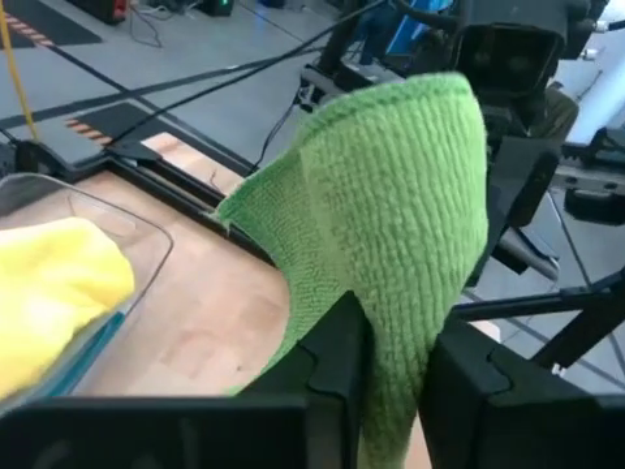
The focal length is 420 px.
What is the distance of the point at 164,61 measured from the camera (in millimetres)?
3317

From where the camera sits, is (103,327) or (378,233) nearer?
(378,233)

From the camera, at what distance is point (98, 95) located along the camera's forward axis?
2.547 m

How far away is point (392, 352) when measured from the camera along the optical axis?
8.6 centimetres

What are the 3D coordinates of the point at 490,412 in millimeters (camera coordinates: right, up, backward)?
(24, -24, -56)

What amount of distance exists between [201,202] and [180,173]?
7.0 centimetres

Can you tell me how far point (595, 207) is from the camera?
0.229m

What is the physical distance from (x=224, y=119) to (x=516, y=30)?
2.946 m

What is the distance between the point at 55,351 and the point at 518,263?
0.951 m

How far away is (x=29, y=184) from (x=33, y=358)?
268mm

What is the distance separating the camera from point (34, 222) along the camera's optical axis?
0.535 m

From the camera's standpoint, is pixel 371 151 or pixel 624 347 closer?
pixel 371 151

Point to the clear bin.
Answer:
(85, 210)

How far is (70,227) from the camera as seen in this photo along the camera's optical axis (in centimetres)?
40.7

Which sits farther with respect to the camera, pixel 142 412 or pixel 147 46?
pixel 147 46

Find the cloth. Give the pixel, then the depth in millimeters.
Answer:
(383, 183), 87 millimeters

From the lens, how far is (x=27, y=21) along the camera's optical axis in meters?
2.873

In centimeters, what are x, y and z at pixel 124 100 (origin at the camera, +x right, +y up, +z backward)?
(-112.4, 80.2, -262.7)

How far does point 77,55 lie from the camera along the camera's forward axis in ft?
9.172
